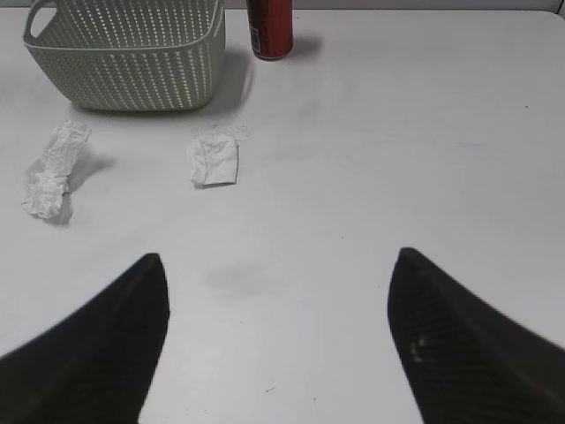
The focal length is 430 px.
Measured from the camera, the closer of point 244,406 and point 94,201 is point 244,406.
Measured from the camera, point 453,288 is 96 mm away.
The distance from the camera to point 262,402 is 298 mm.
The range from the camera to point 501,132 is 456 mm.
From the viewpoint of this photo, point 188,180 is 438 mm away.
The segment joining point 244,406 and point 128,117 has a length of 351 mm.
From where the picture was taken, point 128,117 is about 508 mm away.
